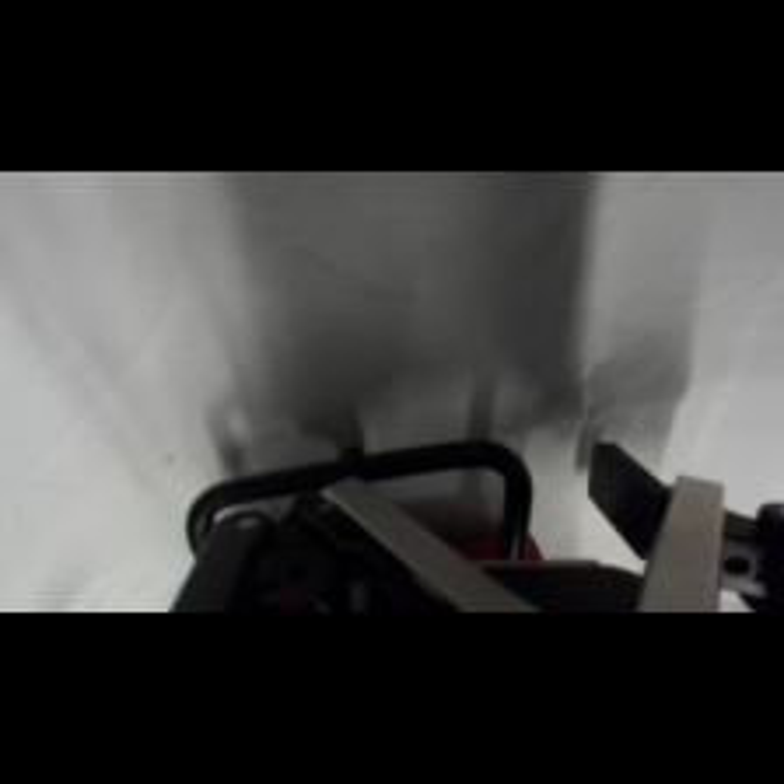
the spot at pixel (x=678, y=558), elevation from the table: 8 centimetres
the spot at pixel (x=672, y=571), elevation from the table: 8 centimetres
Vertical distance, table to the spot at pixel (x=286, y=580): 6 centimetres
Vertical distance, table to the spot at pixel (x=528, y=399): 0 centimetres
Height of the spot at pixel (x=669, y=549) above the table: 8 centimetres
